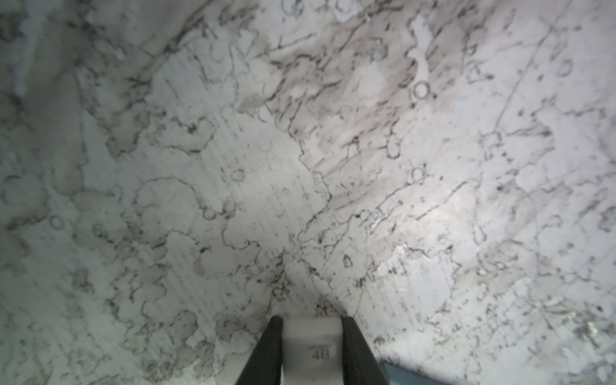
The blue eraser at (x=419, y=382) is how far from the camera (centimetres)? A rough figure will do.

9 cm

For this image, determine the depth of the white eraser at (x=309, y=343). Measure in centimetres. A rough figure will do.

8 cm

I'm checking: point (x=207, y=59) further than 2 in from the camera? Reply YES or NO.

YES

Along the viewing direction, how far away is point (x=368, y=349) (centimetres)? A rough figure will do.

7 cm

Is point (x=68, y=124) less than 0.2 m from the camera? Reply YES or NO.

YES

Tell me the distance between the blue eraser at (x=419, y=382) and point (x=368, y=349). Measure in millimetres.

43 mm

